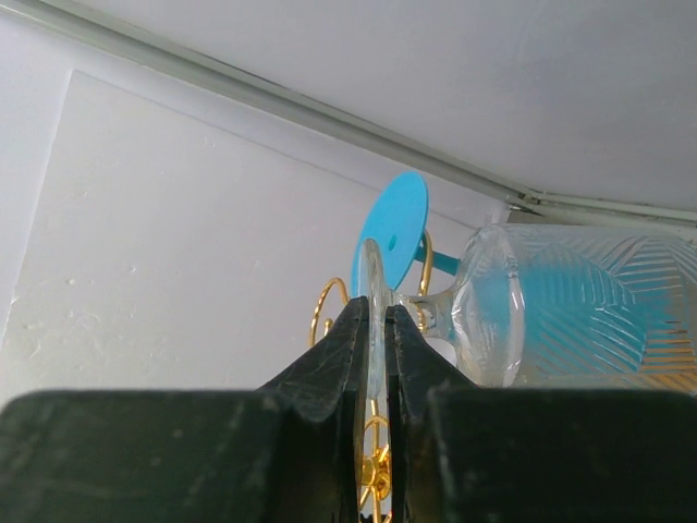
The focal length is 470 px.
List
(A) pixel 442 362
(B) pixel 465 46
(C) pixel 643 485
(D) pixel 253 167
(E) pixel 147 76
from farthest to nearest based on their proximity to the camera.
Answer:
(D) pixel 253 167 > (E) pixel 147 76 > (B) pixel 465 46 > (A) pixel 442 362 > (C) pixel 643 485

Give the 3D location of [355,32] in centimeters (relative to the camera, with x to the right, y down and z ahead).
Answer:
(0.5, -15.5, 31.8)

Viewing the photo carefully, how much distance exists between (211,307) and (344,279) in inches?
7.05

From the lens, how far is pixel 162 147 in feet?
1.823

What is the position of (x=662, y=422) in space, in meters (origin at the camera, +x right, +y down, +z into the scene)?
(0.022, 0.011, 0.032)

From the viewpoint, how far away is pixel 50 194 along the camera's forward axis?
534mm

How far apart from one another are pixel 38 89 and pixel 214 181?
0.627 feet

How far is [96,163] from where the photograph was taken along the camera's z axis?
1.771 feet

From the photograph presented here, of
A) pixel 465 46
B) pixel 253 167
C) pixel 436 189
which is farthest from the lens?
pixel 436 189

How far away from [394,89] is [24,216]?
1.371 ft

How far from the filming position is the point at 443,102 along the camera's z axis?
412mm

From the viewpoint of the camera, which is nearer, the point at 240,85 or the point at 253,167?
the point at 240,85

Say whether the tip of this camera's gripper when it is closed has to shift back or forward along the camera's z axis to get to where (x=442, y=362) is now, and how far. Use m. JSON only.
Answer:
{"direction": "back", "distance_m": 0.053}

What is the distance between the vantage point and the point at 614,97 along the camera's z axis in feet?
0.894

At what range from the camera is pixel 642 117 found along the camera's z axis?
0.939ft

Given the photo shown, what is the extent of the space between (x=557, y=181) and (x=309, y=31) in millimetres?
375

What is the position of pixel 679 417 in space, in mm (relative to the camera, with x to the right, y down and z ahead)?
(24, 11, 32)

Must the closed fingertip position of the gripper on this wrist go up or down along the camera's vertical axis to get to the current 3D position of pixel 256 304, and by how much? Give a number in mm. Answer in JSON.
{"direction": "down", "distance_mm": 40}

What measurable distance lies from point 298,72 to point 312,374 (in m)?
0.436

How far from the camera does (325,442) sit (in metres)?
0.064

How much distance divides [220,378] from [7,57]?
423 mm

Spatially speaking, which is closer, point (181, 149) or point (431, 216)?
point (181, 149)

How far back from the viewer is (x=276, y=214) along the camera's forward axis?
2.018 ft

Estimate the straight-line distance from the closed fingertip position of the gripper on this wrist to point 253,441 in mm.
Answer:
113

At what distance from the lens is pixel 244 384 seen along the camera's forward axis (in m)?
0.653

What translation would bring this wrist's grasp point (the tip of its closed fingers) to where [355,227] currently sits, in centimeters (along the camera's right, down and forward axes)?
(0.2, -6.4, 50.2)

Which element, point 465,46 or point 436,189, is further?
point 436,189
